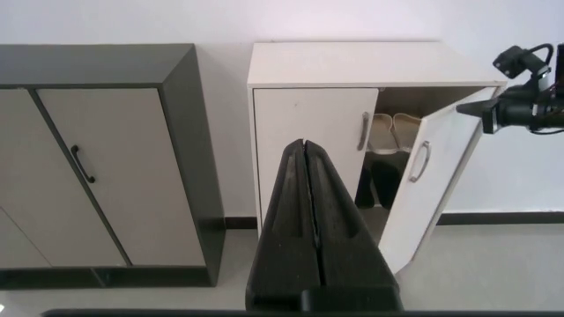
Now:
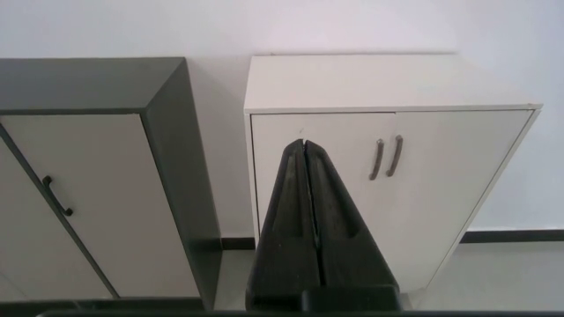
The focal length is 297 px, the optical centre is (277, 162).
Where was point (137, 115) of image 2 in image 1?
[155, 90]
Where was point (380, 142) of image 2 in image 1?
[365, 114]
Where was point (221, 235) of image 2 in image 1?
[225, 214]
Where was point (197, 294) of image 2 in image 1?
[203, 263]
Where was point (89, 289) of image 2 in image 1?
[105, 257]
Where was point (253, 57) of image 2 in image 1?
[255, 44]
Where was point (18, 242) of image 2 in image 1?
[45, 209]
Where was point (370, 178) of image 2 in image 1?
[358, 148]
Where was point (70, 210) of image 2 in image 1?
[92, 178]
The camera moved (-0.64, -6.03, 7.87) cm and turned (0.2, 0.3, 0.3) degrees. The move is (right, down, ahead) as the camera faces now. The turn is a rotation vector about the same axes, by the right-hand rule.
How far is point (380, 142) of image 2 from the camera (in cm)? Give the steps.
Match in image 1: (365, 114)
Lens distortion: small
With the camera's turn undone = (365, 114) rotated by (-0.2, -0.3, -0.3) degrees = (363, 115)
Shift in y = 115 - 142 = -27 px
Pixels from centre = 115 - 162 = -47 px
Depth = (focal length * move down - pixels from centre * move ahead) / shift = (297 * (-6.03) - (-47) * 7.87) / (-27) = (-1790.91 - (-369.89)) / (-27) = -1421.02 / (-27) = 52.6 cm
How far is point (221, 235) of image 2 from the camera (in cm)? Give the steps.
Match in image 1: (225, 214)
Lens distortion: small
With the camera's turn undone = (225, 214) rotated by (-0.2, -0.3, -0.3) degrees = (224, 215)
Shift in y = 215 - 235 = -20 px
Pixels from centre = 215 - 162 = 53 px
Depth = (focal length * move down - pixels from centre * move ahead) / shift = (297 * (-6.03) - 53 * 7.87) / (-20) = (-1790.91 - 417.11) / (-20) = -2208.02 / (-20) = 110.4 cm
